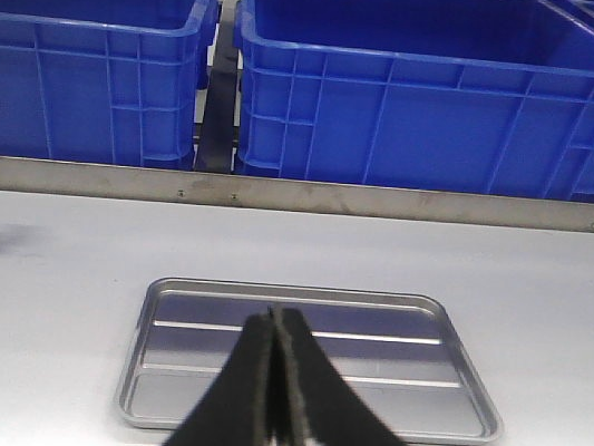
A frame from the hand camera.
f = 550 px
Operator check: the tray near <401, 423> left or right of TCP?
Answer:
right
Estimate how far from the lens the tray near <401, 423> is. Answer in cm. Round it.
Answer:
34 centimetres
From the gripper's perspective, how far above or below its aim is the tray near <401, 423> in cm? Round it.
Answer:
down by 18 centimetres
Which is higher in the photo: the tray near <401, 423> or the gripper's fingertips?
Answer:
the gripper's fingertips
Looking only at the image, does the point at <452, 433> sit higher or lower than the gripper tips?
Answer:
lower
